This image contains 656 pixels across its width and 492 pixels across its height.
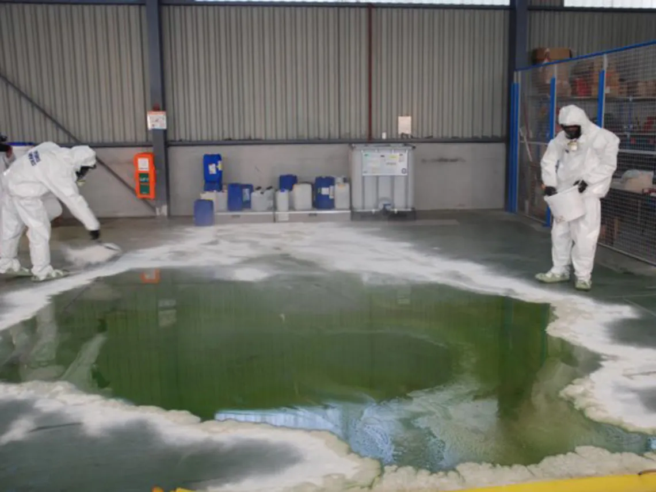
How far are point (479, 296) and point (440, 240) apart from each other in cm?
301

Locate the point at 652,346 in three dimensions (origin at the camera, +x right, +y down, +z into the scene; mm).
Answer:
(2639, 815, 5613)

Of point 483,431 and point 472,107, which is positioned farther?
point 472,107

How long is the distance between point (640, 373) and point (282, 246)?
5.69 meters

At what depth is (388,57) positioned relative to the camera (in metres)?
12.6

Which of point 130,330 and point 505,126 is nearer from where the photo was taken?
point 130,330

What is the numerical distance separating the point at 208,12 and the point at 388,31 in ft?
10.7

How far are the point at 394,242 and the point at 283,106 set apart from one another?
4038 mm

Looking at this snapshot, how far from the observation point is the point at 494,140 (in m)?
13.1

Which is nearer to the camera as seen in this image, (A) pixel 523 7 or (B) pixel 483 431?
(B) pixel 483 431

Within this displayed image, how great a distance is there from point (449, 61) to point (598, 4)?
9.97 ft

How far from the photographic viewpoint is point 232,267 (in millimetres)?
8562

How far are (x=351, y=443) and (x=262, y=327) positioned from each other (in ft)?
7.59

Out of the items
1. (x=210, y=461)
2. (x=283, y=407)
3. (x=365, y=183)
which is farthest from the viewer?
(x=365, y=183)

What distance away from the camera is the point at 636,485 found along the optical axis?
3.43 meters

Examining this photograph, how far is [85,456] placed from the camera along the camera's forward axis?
395 centimetres

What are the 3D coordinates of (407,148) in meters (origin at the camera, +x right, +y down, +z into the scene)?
(1.37, -1.68, 11.94)

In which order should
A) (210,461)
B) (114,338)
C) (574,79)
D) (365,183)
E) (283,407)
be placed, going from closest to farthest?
1. (210,461)
2. (283,407)
3. (114,338)
4. (574,79)
5. (365,183)

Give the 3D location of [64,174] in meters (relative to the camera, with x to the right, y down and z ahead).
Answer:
(-2.86, -0.78, 7.47)

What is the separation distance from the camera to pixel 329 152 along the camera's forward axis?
1279 cm

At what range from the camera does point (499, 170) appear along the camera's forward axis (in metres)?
13.2

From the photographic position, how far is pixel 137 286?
25.3ft

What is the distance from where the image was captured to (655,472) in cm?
351
